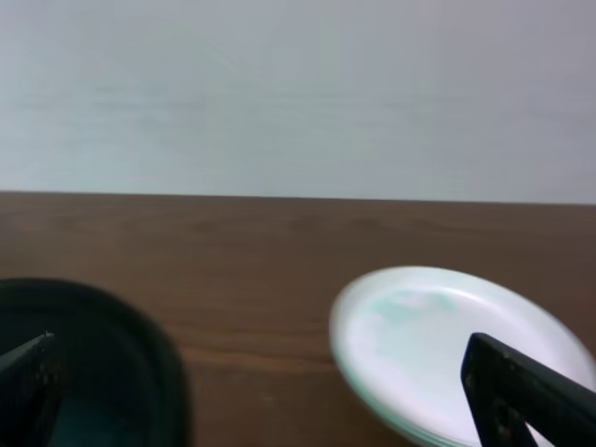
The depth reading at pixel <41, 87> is 0.562 metres.
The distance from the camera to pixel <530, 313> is 0.361 metres.
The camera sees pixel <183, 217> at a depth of 0.564 metres.
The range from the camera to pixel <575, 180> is 0.640 metres.
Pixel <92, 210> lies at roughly 0.575 metres from the camera.
